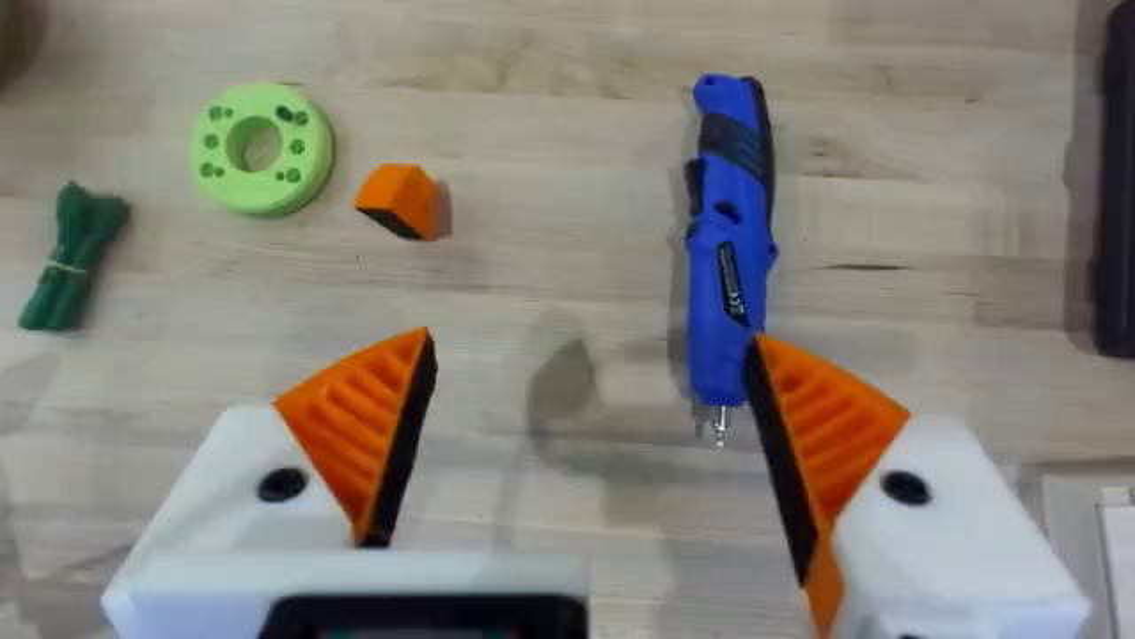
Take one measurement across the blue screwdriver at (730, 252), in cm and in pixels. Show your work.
Actual span ≈ 19.9 cm
Edge pixels: (727, 76), (733, 405)
Apparent span = √((733 − 727)² + (405 − 76)²) = 329 px
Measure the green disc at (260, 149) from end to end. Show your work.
Actual span ≈ 9.0 cm
Edge pixels: (192, 149), (332, 149)
Apparent span = 332 − 192 = 140 px
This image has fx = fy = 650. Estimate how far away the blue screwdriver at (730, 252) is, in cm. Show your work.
Distance from the camera = focal length × actual span / apparent span = 650 × 19.9 / 329 = 39.3 cm
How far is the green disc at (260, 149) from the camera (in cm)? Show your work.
Distance from the camera = focal length × actual span / apparent span = 650 × 9.0 / 140 = 41.8 cm
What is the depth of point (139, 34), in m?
0.45
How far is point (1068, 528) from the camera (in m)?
0.38
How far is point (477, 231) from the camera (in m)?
0.43
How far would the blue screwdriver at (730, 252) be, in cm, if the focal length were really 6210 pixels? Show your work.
Distance from the camera = focal length × actual span / apparent span = 6210 × 19.9 / 329 = 375.6 cm
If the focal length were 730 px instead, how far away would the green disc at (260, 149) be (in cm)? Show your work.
Distance from the camera = focal length × actual span / apparent span = 730 × 9.0 / 140 = 46.9 cm
